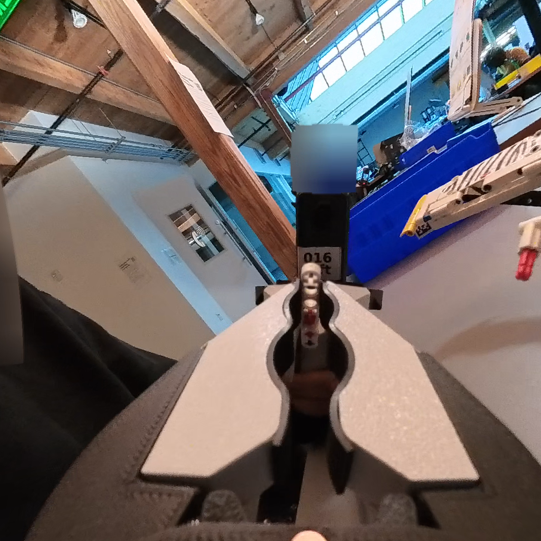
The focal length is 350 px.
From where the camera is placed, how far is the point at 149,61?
204.5 centimetres

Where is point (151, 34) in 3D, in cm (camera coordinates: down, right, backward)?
(-117.7, -58.1, -207.0)

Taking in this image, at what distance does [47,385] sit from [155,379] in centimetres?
11.7

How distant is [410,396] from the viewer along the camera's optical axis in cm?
7.4

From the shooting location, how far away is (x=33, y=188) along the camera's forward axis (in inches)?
172.77

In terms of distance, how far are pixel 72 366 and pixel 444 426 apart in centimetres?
34.8

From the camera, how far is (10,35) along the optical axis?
3422 mm

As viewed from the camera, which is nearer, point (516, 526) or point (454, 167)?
point (516, 526)

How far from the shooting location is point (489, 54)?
418.9 centimetres

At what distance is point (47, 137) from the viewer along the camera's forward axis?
3.85 meters

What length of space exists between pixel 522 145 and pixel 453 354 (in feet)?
0.50

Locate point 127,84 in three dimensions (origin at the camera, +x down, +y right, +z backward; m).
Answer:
(-2.156, -1.661, -4.815)

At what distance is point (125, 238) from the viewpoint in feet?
14.27

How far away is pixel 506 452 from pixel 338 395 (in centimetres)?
3.6

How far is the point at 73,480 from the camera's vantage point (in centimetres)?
6.3

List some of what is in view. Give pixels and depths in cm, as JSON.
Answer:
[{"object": "white beam", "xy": [310, 279], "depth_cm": 14.3}]
